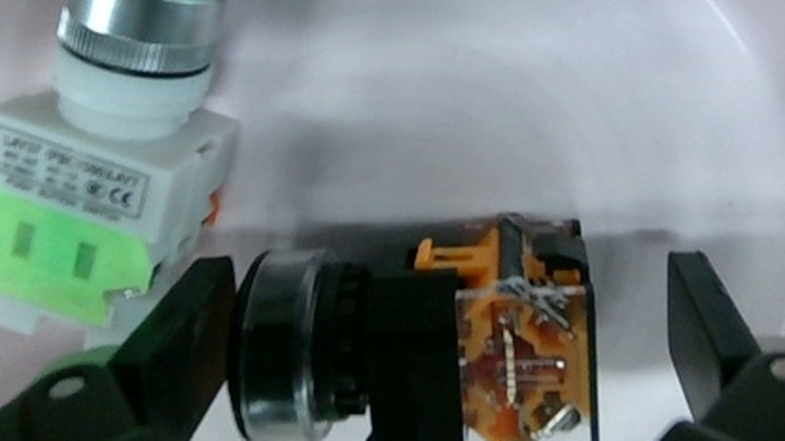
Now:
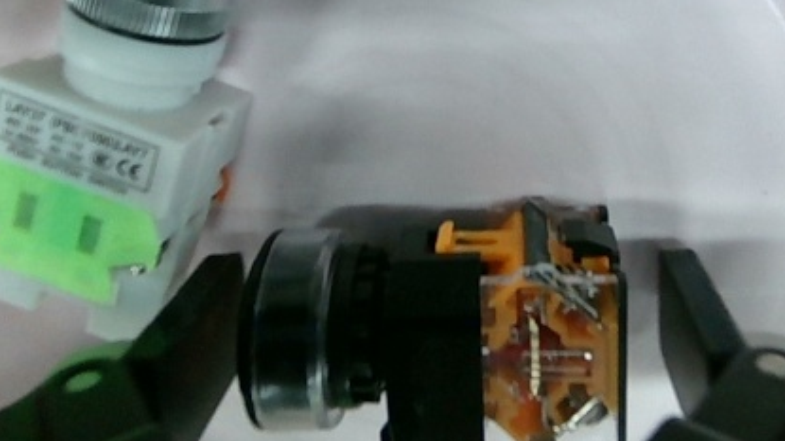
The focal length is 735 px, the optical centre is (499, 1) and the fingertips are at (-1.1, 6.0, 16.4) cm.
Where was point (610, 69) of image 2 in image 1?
[578, 88]
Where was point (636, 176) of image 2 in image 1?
[607, 190]
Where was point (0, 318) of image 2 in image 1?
[2, 343]
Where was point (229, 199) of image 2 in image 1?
[219, 222]
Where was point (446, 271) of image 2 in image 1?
[424, 287]
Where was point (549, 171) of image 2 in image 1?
[524, 186]
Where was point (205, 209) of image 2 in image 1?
[195, 233]
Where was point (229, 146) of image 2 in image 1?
[218, 172]
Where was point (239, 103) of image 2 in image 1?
[226, 131]
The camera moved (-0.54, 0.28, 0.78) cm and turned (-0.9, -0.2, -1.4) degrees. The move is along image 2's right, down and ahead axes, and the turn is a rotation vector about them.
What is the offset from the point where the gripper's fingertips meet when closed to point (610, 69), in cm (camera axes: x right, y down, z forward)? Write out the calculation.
Match in image 1: (578, 88)
Lens distortion: small
Without the rotation = (578, 88) rotated by (0.9, 0.2, 1.4) degrees = (578, 78)
Disparity in x = 578 − 610 = -32 px
Pixels from centre = 578 − 499 = 79 px
Depth = (focal length × move right − pixels from centre × move ahead) ÷ disparity = (735 × (-0.54) − 79 × 0.78) ÷ (-32) = (-396.9 − 61.62) ÷ (-32) = -458.52 ÷ (-32) = 14.3 cm
Right of the camera = (x − centre x) × depth ÷ focal length = (610 − 499) × 14.3 ÷ 735 = 2.2 cm
Down from the camera = (y − centre y) × depth ÷ focal length = (69 − 1) × 14.3 ÷ 735 = 1.3 cm
From the fingertips = (right, down, depth) − fingertips = (2.2, 1.3, 14.3) − (-1.1, 6.0, 16.4) = (3.3, -4.7, -2.1) cm
Between the fingers? no
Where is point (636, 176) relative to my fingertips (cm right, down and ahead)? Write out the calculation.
Match in image 1: (607, 190)
Lens distortion: small
Without the rotation = (607, 190) rotated by (0.9, 0.2, 1.4) degrees = (605, 180)
Disparity in x = 605 − 636 = -31 px
Pixels from centre = 605 − 499 = 106 px
Depth = (focal length × move right − pixels from centre × move ahead) ÷ disparity = (735 × (-0.54) − 106 × 0.78) ÷ (-31) = (-396.9 − 82.68) ÷ (-31) = -479.58 ÷ (-31) = 15.5 cm
Right of the camera = (x − centre x) × depth ÷ focal length = (636 − 499) × 15.5 ÷ 735 = 2.9 cm
Down from the camera = (y − centre y) × depth ÷ focal length = (176 − 1) × 15.5 ÷ 735 = 3.7 cm
From the fingertips = (right, down, depth) − fingertips = (2.9, 3.7, 15.5) − (-1.1, 6.0, 16.4) = (4.0, -2.3, -0.9) cm
Between the fingers? no
